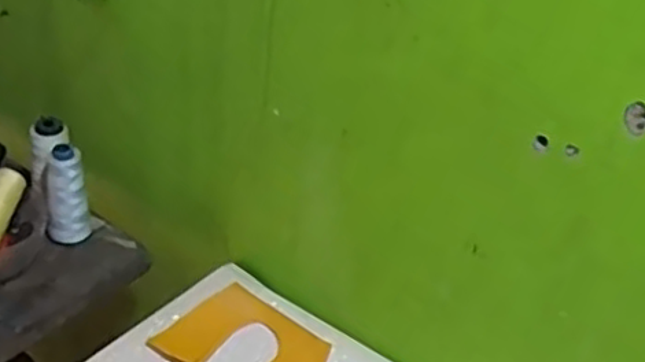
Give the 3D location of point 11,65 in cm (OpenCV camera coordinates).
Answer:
(-37.4, -13.9, 103.3)

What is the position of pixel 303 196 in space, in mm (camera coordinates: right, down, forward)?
(-18, 15, 824)

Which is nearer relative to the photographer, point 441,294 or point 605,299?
point 605,299

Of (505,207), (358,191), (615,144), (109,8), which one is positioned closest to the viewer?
(615,144)

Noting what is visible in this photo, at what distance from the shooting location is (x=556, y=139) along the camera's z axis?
63.9 cm

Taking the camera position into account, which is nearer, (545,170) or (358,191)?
(545,170)

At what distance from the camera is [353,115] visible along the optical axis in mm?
748

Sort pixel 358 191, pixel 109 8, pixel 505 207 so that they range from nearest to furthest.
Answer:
pixel 505 207, pixel 358 191, pixel 109 8

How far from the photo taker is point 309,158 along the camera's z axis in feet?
2.635

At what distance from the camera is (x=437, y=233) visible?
0.741 meters

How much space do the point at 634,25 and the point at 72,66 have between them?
0.649m

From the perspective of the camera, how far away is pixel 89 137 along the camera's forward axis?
3.293 feet

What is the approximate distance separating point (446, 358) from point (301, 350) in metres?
0.144

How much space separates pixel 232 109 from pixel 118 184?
23.9 centimetres

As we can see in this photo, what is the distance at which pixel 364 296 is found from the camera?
815 millimetres

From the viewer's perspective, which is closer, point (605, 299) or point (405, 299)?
point (605, 299)

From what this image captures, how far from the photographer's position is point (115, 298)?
3.010 ft

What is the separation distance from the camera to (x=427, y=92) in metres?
0.694

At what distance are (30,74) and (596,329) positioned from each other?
0.715 metres

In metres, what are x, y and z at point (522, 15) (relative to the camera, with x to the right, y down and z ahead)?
(0.142, -0.117, 0.611)

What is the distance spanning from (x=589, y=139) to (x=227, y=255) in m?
0.440

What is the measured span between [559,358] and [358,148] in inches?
9.75

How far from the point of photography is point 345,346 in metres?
0.837
